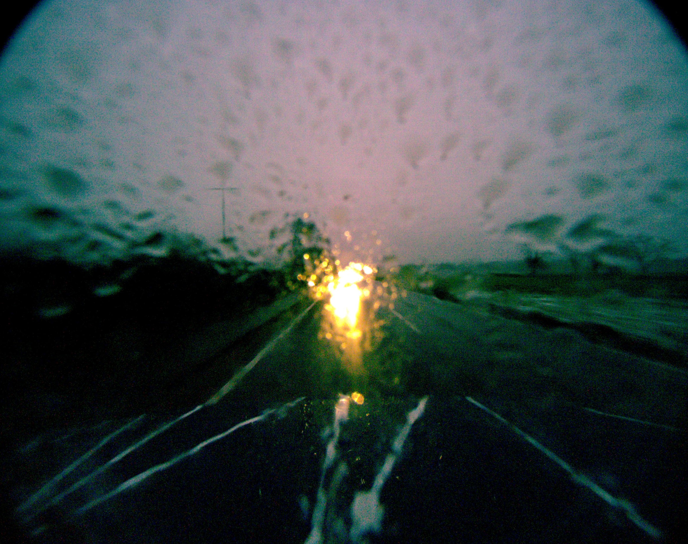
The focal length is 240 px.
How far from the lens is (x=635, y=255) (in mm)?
59752

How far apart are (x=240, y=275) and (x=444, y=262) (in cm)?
1463

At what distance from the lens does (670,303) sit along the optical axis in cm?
1811

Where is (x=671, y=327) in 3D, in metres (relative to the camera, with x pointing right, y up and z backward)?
(14.77, -2.40, -10.93)

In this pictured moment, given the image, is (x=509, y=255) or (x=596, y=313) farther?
(x=596, y=313)

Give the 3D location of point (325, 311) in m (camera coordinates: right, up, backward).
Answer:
(-0.82, -1.57, -10.18)

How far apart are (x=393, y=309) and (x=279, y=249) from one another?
165 ft

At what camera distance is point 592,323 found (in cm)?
1159

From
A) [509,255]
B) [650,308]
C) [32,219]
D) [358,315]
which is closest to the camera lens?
[509,255]

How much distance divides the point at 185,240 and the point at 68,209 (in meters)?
28.5

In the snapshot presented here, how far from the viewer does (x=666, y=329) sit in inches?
413

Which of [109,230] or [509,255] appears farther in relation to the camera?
[109,230]

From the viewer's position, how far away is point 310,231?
59.5 m

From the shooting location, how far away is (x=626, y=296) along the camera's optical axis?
21378 mm

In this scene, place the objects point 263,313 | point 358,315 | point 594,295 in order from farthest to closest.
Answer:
point 594,295 > point 263,313 > point 358,315

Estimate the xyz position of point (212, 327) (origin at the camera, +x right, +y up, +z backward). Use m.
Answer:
(-4.91, -1.95, -8.93)

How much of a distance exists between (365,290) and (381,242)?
18.9 meters

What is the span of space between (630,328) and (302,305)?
14952mm

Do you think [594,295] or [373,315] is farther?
[594,295]

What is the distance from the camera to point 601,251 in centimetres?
6975

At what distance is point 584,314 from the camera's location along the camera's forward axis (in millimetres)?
14465

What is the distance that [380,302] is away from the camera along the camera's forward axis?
12705 millimetres

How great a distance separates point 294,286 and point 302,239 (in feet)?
97.5
